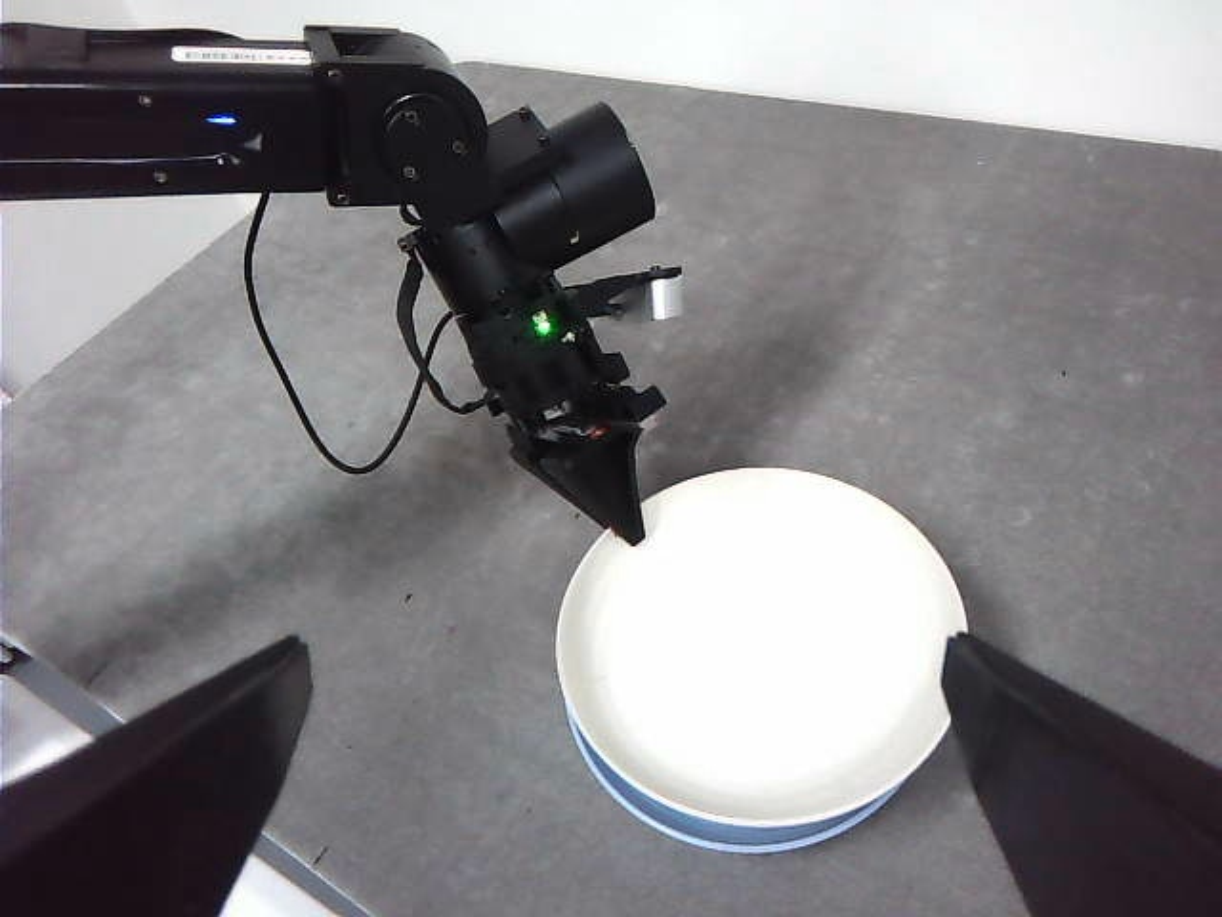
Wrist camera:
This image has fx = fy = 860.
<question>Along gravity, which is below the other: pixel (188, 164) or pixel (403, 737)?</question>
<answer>Pixel (403, 737) is lower.</answer>
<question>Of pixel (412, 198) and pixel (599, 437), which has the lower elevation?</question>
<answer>It's pixel (599, 437).</answer>
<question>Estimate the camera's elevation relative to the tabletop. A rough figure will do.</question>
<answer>The camera is at 45 centimeters.</answer>
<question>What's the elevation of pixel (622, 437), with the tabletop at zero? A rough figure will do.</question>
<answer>Its height is 12 centimeters.</answer>
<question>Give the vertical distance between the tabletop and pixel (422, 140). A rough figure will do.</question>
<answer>It's 28 centimeters up.</answer>
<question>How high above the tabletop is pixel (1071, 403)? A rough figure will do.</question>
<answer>It's 0 centimeters up.</answer>
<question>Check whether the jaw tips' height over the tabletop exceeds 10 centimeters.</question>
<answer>Yes.</answer>
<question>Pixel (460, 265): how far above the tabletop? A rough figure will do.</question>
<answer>Its height is 22 centimeters.</answer>
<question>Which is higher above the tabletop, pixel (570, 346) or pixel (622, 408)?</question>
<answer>Pixel (570, 346) is higher.</answer>
